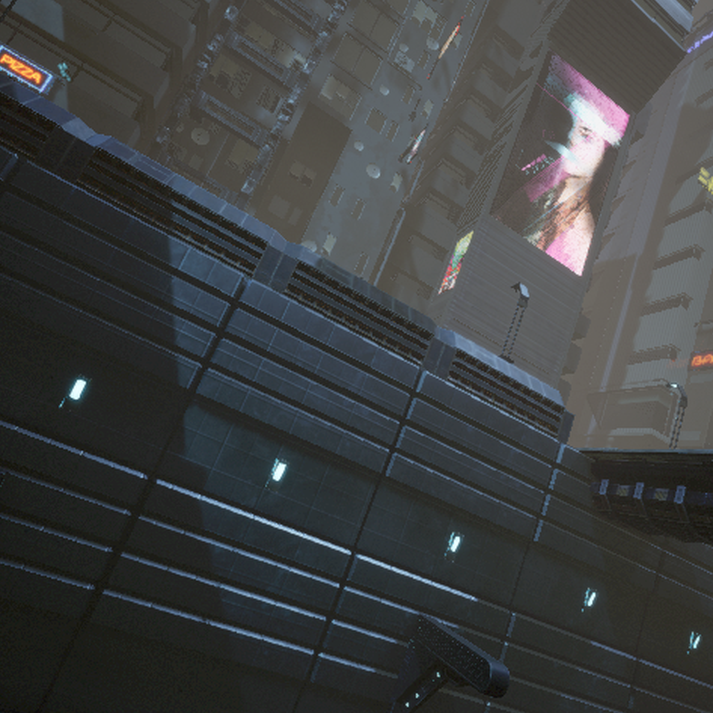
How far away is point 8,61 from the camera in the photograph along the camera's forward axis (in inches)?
845

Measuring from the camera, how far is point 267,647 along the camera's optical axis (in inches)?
480

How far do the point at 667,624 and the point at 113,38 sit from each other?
34472 mm

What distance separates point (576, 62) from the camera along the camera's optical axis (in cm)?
3681

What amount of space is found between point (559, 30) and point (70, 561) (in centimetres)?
4245

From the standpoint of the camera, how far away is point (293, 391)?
13.7 meters

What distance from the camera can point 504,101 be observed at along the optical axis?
37.8 metres

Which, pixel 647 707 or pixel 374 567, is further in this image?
pixel 647 707

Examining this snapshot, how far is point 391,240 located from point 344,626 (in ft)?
81.5

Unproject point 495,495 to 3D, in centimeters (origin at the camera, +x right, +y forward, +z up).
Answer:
(459, 1562, -464)

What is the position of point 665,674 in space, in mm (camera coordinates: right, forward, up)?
(11473, 16929, -11842)

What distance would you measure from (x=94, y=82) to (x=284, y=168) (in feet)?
41.8

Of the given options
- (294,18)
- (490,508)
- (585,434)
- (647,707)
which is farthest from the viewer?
(585,434)

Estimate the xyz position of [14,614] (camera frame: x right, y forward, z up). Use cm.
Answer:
(-790, 1058, -597)

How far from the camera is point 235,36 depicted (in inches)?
1057

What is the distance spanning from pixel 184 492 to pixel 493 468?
969 cm

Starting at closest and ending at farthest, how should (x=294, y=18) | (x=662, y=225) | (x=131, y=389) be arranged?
1. (x=131, y=389)
2. (x=294, y=18)
3. (x=662, y=225)

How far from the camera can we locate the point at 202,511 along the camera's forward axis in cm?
1225

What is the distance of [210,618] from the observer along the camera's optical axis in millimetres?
11971

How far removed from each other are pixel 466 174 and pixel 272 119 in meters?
14.6

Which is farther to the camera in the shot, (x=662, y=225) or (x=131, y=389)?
(x=662, y=225)

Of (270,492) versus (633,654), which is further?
(633,654)

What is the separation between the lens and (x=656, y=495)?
48.1 ft
